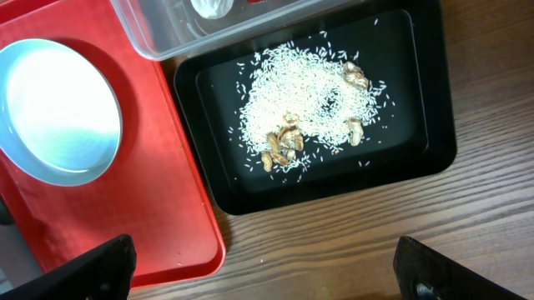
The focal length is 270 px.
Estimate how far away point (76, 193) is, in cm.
38.5
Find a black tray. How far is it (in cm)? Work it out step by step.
Location: (399, 44)
Endpoints: (187, 133), (447, 77)
Span in the image = sqrt((447 - 187)^2 + (133 - 77)^2) = 266 px
True span ≈ 27.8 cm
Depth = focal length * true span / span in the image = 270 * 27.8 / 266 = 28.2 cm
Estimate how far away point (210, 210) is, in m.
0.359
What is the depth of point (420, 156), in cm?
31.8
